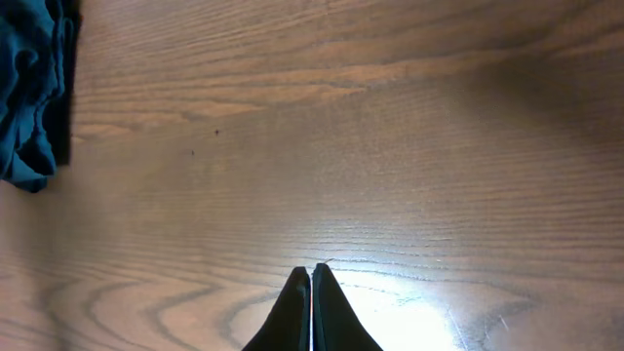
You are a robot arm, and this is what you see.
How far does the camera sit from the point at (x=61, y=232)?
The camera is 419 millimeters from the point at (x=61, y=232).
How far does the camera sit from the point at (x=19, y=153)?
The camera is 377 millimeters from the point at (x=19, y=153).
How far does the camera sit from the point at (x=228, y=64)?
The camera is 335 millimeters from the point at (x=228, y=64).
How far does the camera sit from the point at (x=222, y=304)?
The camera is 325 millimeters from the point at (x=222, y=304).
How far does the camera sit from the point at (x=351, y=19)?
The camera is 289 millimeters from the point at (x=351, y=19).
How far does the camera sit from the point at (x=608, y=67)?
The camera is 221 millimeters from the point at (x=608, y=67).
